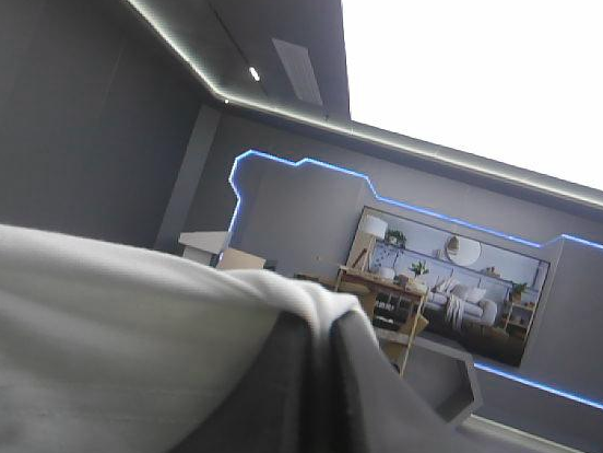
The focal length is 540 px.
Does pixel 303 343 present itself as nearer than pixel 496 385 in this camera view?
Yes

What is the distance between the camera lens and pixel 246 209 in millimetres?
6460

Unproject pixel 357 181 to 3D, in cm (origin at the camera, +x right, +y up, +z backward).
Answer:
(65.8, 53.1, -627.7)

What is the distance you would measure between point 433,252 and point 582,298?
1485mm

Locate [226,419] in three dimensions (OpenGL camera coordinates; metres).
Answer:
(-0.011, -0.027, -0.078)

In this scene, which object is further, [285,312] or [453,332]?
[453,332]

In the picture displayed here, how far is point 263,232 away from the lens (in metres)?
6.33

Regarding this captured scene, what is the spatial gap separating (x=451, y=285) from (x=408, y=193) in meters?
1.14

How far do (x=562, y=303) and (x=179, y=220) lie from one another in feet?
14.26

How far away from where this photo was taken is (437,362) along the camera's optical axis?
5049 millimetres

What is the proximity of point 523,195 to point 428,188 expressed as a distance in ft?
3.23

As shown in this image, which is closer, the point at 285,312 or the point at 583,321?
the point at 285,312

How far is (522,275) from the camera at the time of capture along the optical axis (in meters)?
5.48

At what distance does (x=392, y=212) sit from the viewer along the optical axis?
5947 millimetres

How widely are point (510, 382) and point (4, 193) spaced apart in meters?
4.57

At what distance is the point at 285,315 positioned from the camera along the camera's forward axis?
0.11 metres

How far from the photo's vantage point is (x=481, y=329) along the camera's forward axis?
17.672 ft

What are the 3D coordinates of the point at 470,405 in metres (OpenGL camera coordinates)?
(1.454, -1.536, -4.718)

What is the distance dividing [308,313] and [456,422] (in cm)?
506.5

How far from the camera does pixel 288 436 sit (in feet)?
0.24

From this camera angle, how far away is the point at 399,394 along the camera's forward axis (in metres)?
0.08
